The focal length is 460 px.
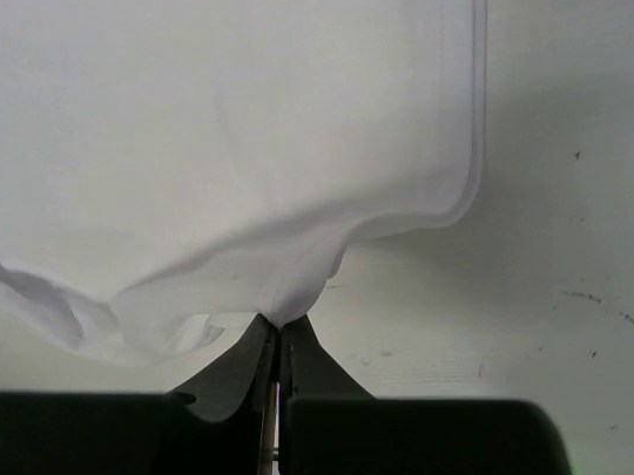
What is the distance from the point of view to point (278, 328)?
116mm

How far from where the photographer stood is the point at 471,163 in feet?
0.592

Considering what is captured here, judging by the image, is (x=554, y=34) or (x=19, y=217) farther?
(x=19, y=217)

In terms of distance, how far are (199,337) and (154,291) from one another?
0.132 ft

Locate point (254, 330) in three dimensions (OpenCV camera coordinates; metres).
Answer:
(-0.016, 0.023, 0.112)

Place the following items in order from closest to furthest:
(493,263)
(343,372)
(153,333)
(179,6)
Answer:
(343,372), (179,6), (493,263), (153,333)

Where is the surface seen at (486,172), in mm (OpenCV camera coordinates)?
(66, -25, 181)

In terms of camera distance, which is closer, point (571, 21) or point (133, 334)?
point (571, 21)

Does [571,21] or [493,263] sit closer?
[571,21]

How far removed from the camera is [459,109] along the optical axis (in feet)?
0.559

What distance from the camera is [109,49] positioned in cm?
19.5

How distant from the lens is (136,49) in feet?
0.630

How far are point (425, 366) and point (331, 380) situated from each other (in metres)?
0.184

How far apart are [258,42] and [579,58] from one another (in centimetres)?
11.0

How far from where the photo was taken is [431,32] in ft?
0.521

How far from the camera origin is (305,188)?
0.680 feet

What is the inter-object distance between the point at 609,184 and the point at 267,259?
15.0 cm

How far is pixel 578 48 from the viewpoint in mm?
150

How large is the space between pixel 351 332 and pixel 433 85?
139 mm

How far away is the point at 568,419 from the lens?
243 mm

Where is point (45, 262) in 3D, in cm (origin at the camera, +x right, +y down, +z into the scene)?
(-17.9, 1.6, 29.6)

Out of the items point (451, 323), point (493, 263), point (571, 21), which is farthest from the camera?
point (451, 323)
